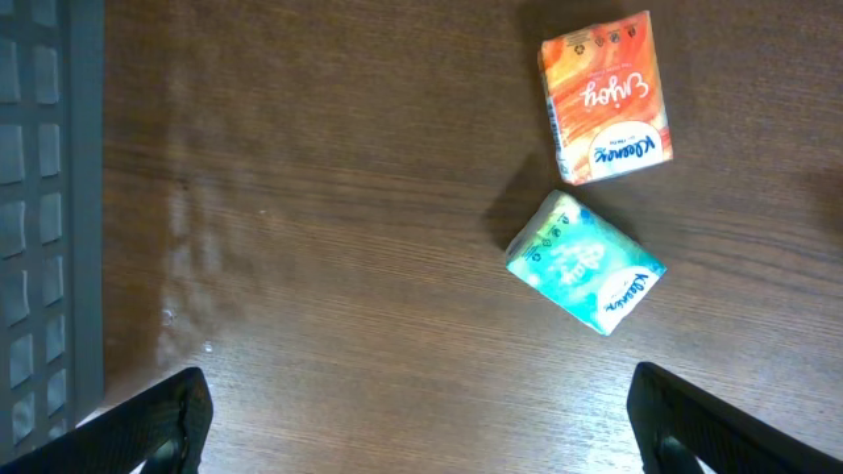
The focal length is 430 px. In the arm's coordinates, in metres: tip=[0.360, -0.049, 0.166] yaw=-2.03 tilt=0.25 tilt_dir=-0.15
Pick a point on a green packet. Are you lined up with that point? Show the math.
Green packet: at (572, 256)
Going straight down, the gripper lands at: (443, 231)
Offset right in the picture ≈ 0.071 m
Offset up in the picture ≈ -0.006 m
Picture right, in the arm's axes = (cos(yaw), sin(yaw)) = (cos(-2.03), sin(-2.03)) = (-0.443, -0.896)
Picture up, in the arm's axes = (-sin(yaw), cos(yaw)) = (0.896, -0.443)
Move = offset right × picture right + offset up × picture up = 0.071 × (-0.443, -0.896) + (-0.006) × (0.896, -0.443) = (-0.037, -0.061) m
New position = tip + move = (0.360, -0.049) + (-0.037, -0.061) = (0.323, -0.110) m
Distance to move = √((-0.037)² + (-0.061)²) = 0.071 m
Lined up (within 0.02 m)? 0.071 ≥ 0.02, so no
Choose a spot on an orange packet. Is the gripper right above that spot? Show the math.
Orange packet: at (598, 65)
Going straight down, the gripper lands at: (443, 231)
Offset right in the picture ≈ 0.076 m
Offset up in the picture ≈ 0.092 m
Picture right, in the arm's axes = (cos(yaw), sin(yaw)) = (cos(-2.03), sin(-2.03)) = (-0.443, -0.896)
Picture up, in the arm's axes = (-sin(yaw), cos(yaw)) = (0.896, -0.443)
Move = offset right × picture right + offset up × picture up = 0.076 × (-0.443, -0.896) + 0.092 × (0.896, -0.443) = (0.049, -0.109) m
New position = tip + move = (0.360, -0.049) + (0.049, -0.109) = (0.409, -0.158) m
Distance to move = √(0.049² + (-0.109)²) = 0.120 m
Lined up (within 0.02 m)? 0.120 ≥ 0.02, so no
